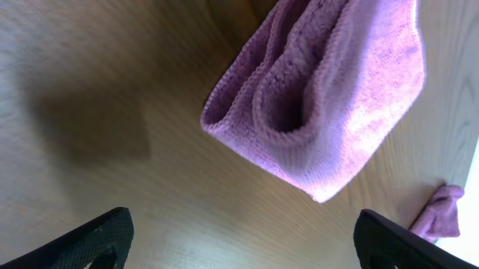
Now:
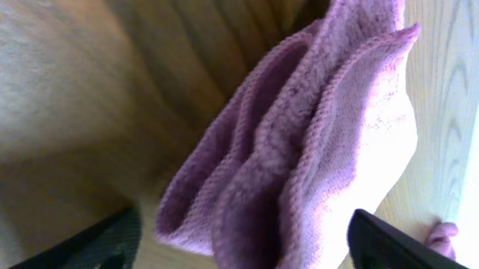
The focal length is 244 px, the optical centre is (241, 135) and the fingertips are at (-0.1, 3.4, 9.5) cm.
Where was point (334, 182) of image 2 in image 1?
[344, 102]
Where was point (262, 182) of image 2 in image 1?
[290, 77]
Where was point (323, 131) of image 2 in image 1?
[341, 44]
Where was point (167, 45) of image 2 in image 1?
out of view
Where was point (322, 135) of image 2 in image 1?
[339, 46]
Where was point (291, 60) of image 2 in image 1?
out of view
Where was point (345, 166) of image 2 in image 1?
[356, 88]
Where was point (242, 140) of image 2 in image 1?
[272, 52]
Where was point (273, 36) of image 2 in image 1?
out of view
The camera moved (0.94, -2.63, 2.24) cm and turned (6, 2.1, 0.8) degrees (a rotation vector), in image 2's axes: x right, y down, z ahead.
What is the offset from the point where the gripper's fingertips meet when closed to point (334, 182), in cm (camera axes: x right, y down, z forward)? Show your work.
Match in image 1: (344, 102)
Lens distortion: small
With the camera's turn undone = (344, 102) rotated by (-6, -2.1, -0.8) degrees = (332, 127)
Disparity in y = 127 − 182 = -55 px
Pixels from centre = 127 − 135 = -8 px
Depth = (focal length × move down − pixels from centre × move ahead) ÷ disparity = (244 × (-2.63) − (-8) × 2.24) ÷ (-55) = (-641.72 − (-17.92)) ÷ (-55) = -623.8 ÷ (-55) = 11.3 cm
Right of the camera = (x − centre x) × depth ÷ focal length = (334 − 241) × 11.3 ÷ 244 = 4.3 cm
Down from the camera = (y − centre y) × depth ÷ focal length = (182 − 135) × 11.3 ÷ 244 = 2.2 cm
From the fingertips = (right, down, depth) − fingertips = (4.3, 2.2, 11.3) − (-0.1, 3.4, 9.5) = (4.4, -1.2, 1.8) cm
Would closing now pinch that exact spot? no
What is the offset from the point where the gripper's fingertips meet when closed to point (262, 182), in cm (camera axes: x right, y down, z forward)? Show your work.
Match in image 1: (290, 77)
Lens distortion: small
With the camera's turn undone = (290, 77) rotated by (-6, -2.1, -0.8) degrees = (279, 103)
Disparity in y = 103 − 182 = -79 px
Pixels from centre = 103 − 135 = -32 px
Depth = (focal length × move down − pixels from centre × move ahead) ÷ disparity = (244 × (-2.63) − (-32) × 2.24) ÷ (-79) = (-641.72 − (-71.68)) ÷ (-79) = -570.04 ÷ (-79) = 7.2 cm
Right of the camera = (x − centre x) × depth ÷ focal length = (262 − 241) × 7.2 ÷ 244 = 0.6 cm
Down from the camera = (y − centre y) × depth ÷ focal length = (182 − 135) × 7.2 ÷ 244 = 1.4 cm
From the fingertips = (right, down, depth) − fingertips = (0.6, 1.4, 7.2) − (-0.1, 3.4, 9.5) = (0.7, -2.0, -2.3) cm
Would closing now pinch that exact spot? no
